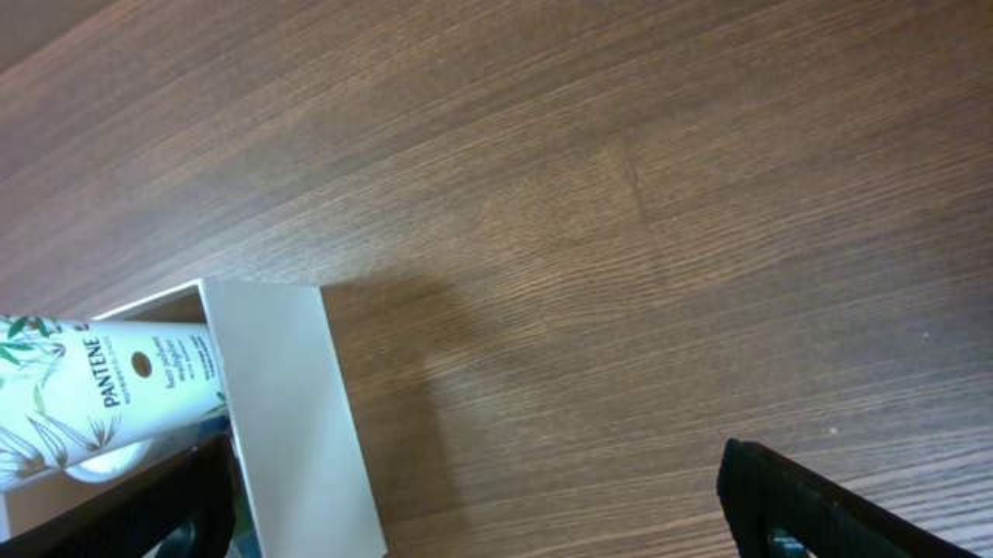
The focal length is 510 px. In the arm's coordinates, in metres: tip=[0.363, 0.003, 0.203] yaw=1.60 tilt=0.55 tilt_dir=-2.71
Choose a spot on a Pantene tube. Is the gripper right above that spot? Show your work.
Pantene tube: pixel (109, 382)
Going straight down, the gripper lands at: (577, 363)
Offset right in the image ~ -0.178 m
Offset up in the image ~ -0.002 m
Image right, in the arm's axes = (cos(yaw), sin(yaw)) = (cos(1.60), sin(1.60)) = (-0.029, 1.000)
Image up, in the arm's axes = (-sin(yaw), cos(yaw)) = (-1.000, -0.029)
Move = offset right * image right + offset up * image up = -0.178 * (-0.029, 1.000) + (-0.002) * (-1.000, -0.029) = (0.007, -0.178) m
Target = tip + move = (0.363, 0.003) + (0.007, -0.178) = (0.370, -0.175) m
Distance to move = sqrt(0.007**2 + (-0.178)**2) = 0.178 m
Lined up (within 0.02 m)? 0.178 >= 0.02, so no
